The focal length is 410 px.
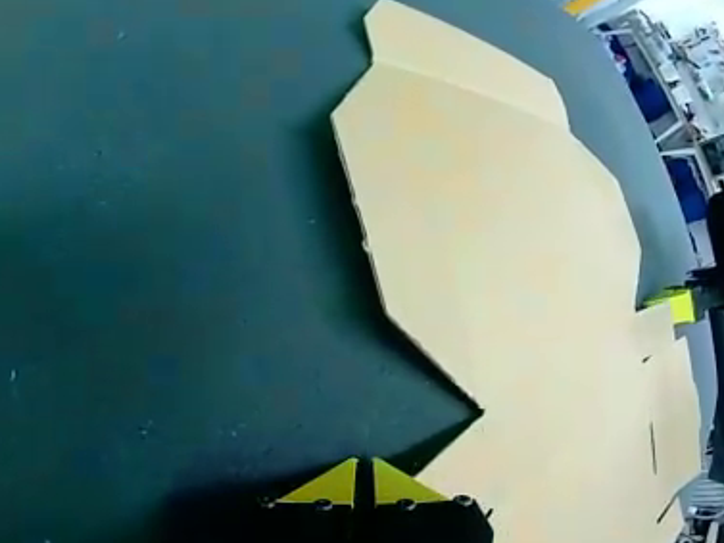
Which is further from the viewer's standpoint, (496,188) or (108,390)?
(496,188)

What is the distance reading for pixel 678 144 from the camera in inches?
120.12

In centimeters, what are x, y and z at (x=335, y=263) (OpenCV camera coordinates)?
(-0.8, -0.2, 11.4)

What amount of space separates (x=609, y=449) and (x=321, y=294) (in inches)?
7.38

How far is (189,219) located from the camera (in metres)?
0.094

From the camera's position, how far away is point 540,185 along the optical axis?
195mm

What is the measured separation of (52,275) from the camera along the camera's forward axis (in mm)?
72

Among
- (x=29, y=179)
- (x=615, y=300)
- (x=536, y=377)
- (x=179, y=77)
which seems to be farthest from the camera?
(x=615, y=300)

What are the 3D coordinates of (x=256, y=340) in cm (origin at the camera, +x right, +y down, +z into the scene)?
(-2.6, 1.6, 9.5)

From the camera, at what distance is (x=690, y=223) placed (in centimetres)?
317.8

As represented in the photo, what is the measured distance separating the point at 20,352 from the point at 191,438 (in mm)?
45

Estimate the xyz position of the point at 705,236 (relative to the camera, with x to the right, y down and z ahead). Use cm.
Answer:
(356.0, -47.9, 309.1)

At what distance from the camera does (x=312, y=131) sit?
0.123 meters

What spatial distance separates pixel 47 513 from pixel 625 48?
4.983 meters

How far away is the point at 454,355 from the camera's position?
0.124 metres

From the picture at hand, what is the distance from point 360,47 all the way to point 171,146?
95 millimetres

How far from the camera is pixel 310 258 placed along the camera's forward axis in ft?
0.362

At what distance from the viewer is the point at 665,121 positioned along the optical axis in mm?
3116

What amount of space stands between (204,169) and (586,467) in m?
0.206

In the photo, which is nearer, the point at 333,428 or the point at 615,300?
the point at 333,428

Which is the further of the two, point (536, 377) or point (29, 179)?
point (536, 377)

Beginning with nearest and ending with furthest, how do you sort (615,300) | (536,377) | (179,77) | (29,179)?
(29,179)
(179,77)
(536,377)
(615,300)

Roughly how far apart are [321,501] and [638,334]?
0.258 metres
